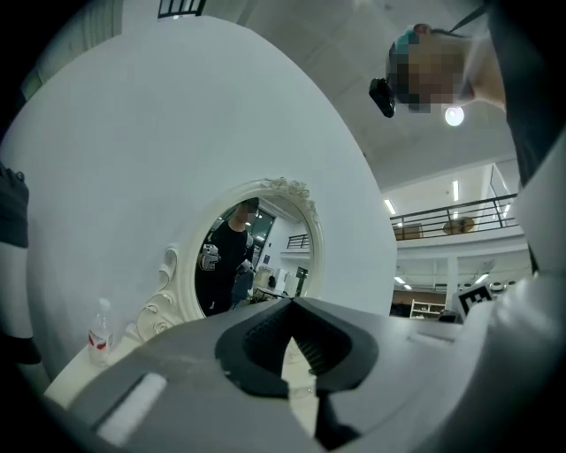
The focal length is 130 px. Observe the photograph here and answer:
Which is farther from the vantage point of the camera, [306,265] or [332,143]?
[332,143]

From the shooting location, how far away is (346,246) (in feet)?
2.495

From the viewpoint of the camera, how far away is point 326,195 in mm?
722

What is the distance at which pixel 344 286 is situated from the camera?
2.286 feet

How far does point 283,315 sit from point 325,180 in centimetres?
77.4

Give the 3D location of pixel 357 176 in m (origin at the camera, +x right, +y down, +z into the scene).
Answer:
(0.634, -0.476, 1.060)

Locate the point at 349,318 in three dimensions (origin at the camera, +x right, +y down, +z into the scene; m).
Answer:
(0.038, 0.053, 0.068)

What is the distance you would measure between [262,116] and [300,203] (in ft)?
1.646

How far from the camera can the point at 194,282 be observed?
330 millimetres

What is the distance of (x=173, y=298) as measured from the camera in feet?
0.925

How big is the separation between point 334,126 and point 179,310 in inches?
62.74

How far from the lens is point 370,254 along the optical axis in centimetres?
96.3

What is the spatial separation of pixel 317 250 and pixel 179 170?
62.4 centimetres

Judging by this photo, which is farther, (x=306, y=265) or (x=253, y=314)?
(x=306, y=265)

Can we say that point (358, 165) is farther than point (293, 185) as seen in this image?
Yes

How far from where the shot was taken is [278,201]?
1.839 ft

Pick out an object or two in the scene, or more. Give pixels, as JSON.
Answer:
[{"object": "mirror", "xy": [251, 257]}]

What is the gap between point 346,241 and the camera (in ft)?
2.508
